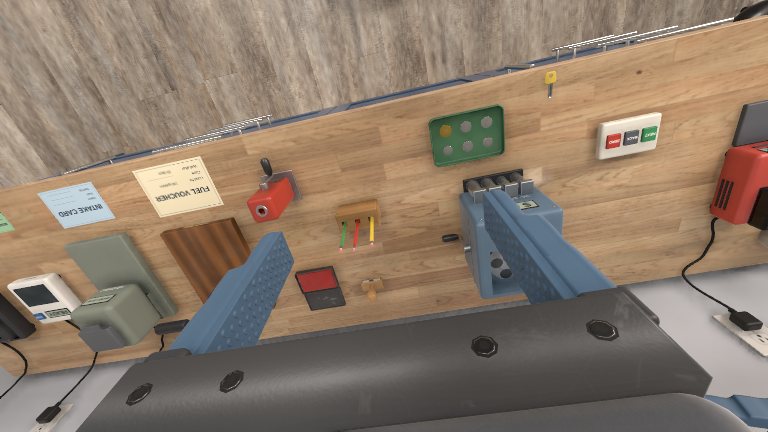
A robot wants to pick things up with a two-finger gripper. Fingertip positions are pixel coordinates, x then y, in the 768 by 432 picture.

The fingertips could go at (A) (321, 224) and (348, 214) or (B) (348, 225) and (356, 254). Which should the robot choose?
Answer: B

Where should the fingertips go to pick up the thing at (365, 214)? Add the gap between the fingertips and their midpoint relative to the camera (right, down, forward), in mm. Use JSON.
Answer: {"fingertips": [[335, 245], [360, 235]], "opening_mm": 61, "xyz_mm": [-76, 51, 627]}

